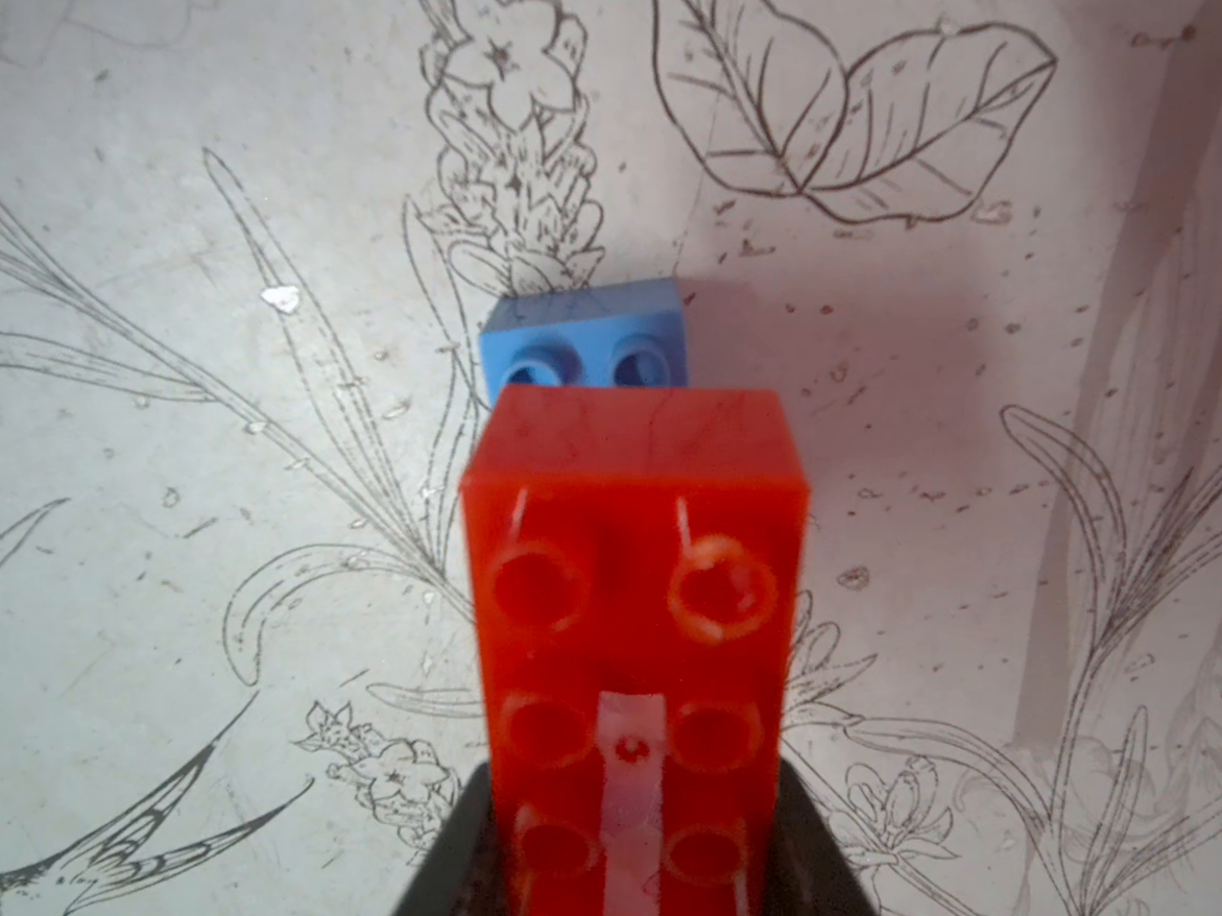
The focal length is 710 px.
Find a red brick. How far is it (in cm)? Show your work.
Pixel: (635, 569)
Edges: (480, 673), (786, 685)
Size in pixels = √((786 − 480)² + (685 − 673)²) = 306 px
Real size ≈ 3.0 cm
Distance = focal length × real size ÷ size in pixels = 710 × 3.0 ÷ 306 = 7.0 cm
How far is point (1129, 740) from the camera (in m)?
0.16
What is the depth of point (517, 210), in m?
0.12
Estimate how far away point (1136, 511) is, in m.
0.14
